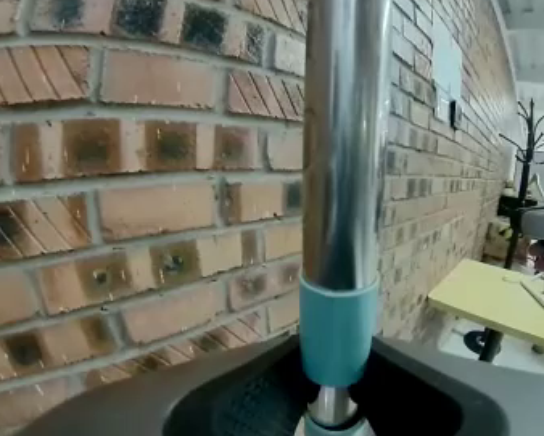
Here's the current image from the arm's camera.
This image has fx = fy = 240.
> Using depth, how far is the mop pole at (346, 58) from the smooth teal plastic collar at (337, 329)?
1) 75 mm 2) 49 mm
1) 75 mm
> Need depth of the smooth teal plastic collar at (337, 329) from the camera.
1) 44 mm 2) 67 mm 3) 102 mm
2) 67 mm
> From this vantage point, how far off is the mop pole at (346, 58)?
1) 24 mm 2) 11 mm 3) 51 mm 4) 109 mm
3) 51 mm
> Depth estimate for point (478, 337), please.
1) 3777 mm 2) 2234 mm 3) 1321 mm
3) 1321 mm
> Estimate the distance from the camera to point (406, 164).
1) 288 mm 2) 837 mm 3) 491 mm 4) 169 mm
3) 491 mm
